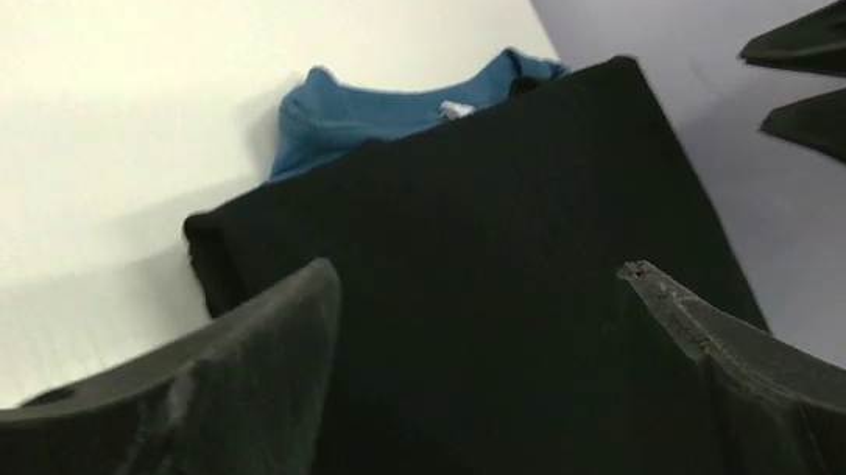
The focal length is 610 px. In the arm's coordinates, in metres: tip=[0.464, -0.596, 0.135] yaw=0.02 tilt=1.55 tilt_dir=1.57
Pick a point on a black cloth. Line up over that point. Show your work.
Black cloth: pixel (475, 441)
Where the gripper would land: (299, 381)
Offset right in the image ≈ 0.054 m
Offset up in the image ≈ -0.015 m
Image right, in the arm's axes = (cos(yaw), sin(yaw)) = (cos(0.02), sin(0.02)) = (1.000, 0.020)
Image up, in the arm's axes = (-sin(yaw), cos(yaw)) = (-0.020, 1.000)
Move = offset right × image right + offset up × image up = 0.054 × (1.000, 0.020) + (-0.015) × (-0.020, 1.000) = (0.054, -0.014) m
New position = tip + move = (0.464, -0.596) + (0.054, -0.014) = (0.518, -0.610) m
Distance to move = √(0.054² + (-0.014)²) = 0.056 m
Lined up already (within 0.02 m)? 0.056 ≥ 0.02, so no
